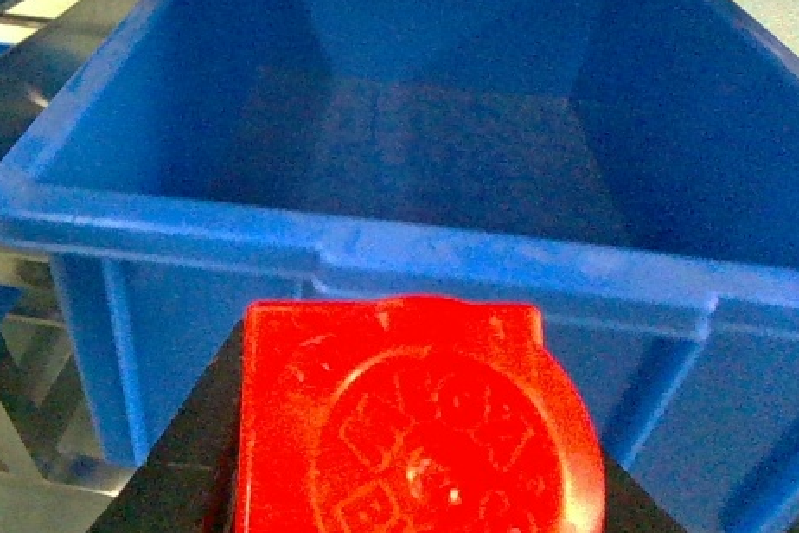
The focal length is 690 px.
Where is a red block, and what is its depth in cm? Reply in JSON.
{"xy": [415, 449], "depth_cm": 6.4}
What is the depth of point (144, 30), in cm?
35.2
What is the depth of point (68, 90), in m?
0.294
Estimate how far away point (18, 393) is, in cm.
69.2
